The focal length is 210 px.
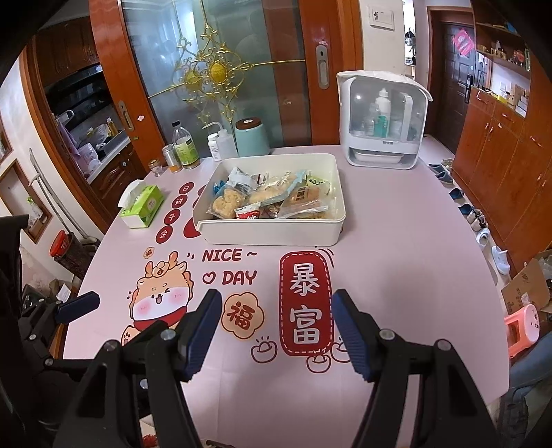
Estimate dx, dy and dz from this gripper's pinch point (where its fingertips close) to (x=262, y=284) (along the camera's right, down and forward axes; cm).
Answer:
(-2.8, 5.4, 26.8)

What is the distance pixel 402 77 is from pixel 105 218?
1.745 m

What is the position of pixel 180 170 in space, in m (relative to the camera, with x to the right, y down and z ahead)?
(-0.381, -0.264, 0.744)

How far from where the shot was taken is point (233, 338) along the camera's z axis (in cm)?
33.4

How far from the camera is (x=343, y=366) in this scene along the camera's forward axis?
0.915 ft

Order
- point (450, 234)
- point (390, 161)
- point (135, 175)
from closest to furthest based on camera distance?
point (450, 234)
point (390, 161)
point (135, 175)

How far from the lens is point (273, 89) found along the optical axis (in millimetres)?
603

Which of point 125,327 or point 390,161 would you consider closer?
point 125,327

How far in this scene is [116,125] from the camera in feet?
4.131

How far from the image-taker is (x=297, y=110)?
66.1cm

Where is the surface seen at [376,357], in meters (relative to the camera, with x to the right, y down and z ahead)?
(0.040, 0.049, 0.068)

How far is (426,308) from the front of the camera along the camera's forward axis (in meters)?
0.308

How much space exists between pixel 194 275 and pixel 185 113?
0.636 m

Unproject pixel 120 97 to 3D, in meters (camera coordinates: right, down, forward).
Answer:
(-0.648, -0.584, 0.545)

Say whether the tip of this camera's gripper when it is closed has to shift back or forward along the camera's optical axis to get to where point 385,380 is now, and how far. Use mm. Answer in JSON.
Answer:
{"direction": "back", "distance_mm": 75}

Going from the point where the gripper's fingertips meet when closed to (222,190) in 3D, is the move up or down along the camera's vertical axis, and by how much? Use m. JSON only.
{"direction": "up", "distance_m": 0.152}

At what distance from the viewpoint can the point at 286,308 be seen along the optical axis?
14.18 inches

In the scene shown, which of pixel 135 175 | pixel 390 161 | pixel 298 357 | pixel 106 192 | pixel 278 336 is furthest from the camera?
pixel 135 175

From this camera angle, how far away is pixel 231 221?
39.3 cm

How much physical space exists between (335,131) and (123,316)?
874 millimetres

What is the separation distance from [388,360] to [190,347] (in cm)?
7.9

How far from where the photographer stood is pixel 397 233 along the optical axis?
0.426 metres

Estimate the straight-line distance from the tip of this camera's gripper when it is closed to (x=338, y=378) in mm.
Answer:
251

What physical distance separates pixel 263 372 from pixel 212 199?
0.403m

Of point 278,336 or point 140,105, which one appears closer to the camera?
point 278,336

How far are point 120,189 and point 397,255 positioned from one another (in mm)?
1818
